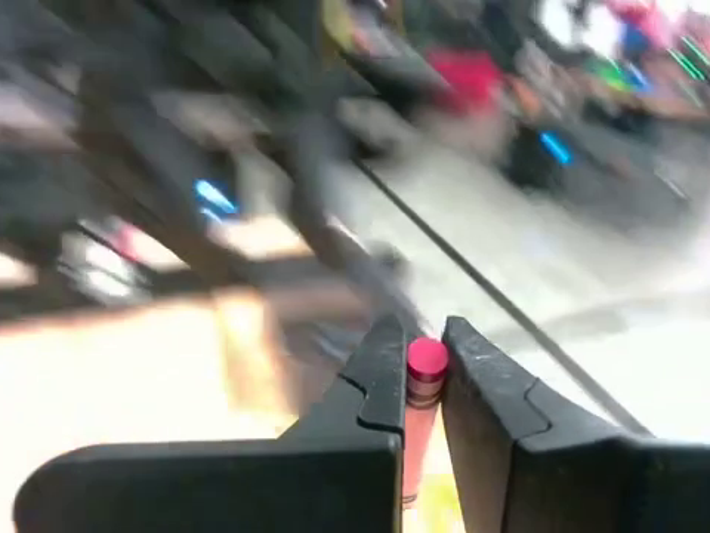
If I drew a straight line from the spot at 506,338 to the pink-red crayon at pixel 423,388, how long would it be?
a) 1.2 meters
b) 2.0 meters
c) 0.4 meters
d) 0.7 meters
b)
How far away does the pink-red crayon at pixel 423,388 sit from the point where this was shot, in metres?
0.1 meters
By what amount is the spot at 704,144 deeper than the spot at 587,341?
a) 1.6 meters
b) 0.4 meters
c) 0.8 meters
a)
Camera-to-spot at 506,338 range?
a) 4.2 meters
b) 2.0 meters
b)
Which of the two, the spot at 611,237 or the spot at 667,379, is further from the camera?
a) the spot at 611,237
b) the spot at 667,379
a)
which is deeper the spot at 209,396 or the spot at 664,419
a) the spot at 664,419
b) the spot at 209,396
a)
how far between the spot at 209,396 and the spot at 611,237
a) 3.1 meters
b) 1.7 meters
a)
